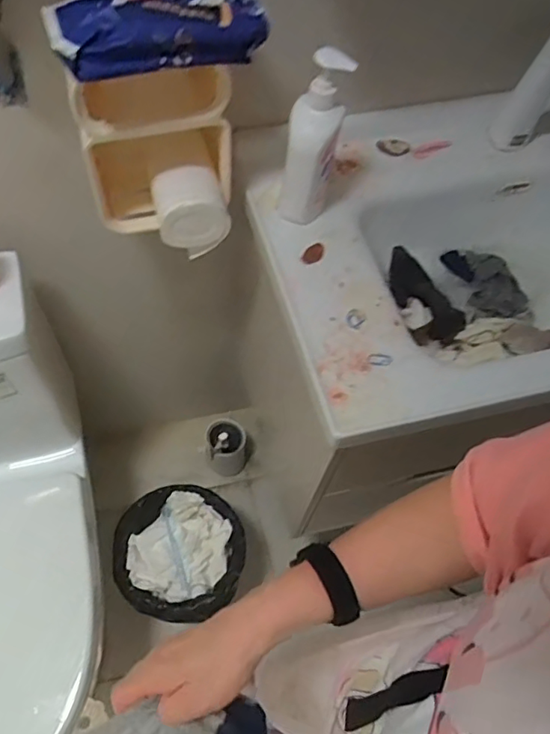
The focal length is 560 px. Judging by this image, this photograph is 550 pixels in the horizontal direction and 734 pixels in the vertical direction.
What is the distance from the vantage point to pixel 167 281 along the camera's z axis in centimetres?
115.3

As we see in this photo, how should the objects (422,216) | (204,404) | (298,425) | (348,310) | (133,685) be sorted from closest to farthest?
(133,685), (348,310), (422,216), (298,425), (204,404)

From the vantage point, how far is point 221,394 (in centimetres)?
145.1

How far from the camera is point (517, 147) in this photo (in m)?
1.004

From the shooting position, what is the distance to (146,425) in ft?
4.637

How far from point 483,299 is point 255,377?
23.88 inches

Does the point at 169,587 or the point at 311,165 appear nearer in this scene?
the point at 311,165

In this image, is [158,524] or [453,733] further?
[158,524]

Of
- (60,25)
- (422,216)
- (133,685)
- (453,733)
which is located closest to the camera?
(453,733)

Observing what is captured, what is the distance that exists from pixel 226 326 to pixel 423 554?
0.916 m

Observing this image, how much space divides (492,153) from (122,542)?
0.961 meters

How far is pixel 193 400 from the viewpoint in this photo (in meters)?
1.430

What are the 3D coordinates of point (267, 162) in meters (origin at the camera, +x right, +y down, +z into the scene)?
(-0.016, -0.308, 0.908)

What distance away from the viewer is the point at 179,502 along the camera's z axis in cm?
116.1

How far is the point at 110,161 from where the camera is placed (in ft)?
2.553

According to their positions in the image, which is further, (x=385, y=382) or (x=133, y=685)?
(x=385, y=382)

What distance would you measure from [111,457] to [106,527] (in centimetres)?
18.4

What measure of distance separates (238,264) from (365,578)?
808 mm

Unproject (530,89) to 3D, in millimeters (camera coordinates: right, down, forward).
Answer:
(372, -401, 928)

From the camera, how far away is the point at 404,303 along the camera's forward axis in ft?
2.784

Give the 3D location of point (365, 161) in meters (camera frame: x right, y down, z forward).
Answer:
(0.133, -0.307, 0.919)

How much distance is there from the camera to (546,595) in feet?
0.956

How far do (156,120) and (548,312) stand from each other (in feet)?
2.218
